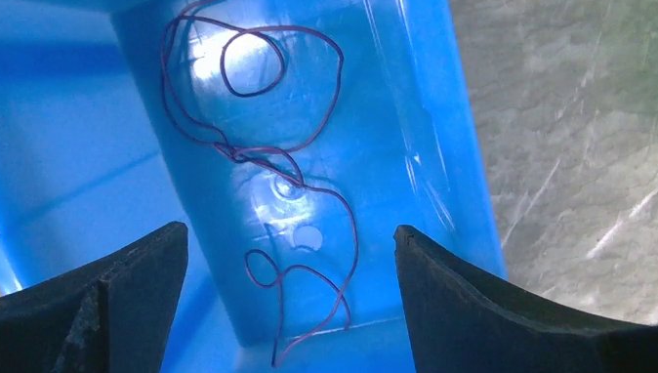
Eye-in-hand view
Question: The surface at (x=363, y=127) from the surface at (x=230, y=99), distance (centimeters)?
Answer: about 7.0 cm

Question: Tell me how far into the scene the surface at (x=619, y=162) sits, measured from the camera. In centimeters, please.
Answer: about 21.7 cm

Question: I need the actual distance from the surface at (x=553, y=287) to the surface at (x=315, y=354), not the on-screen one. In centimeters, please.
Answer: about 13.7 cm

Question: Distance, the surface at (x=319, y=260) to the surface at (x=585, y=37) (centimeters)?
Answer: about 17.1 cm

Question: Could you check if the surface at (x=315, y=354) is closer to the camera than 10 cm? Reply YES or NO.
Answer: NO

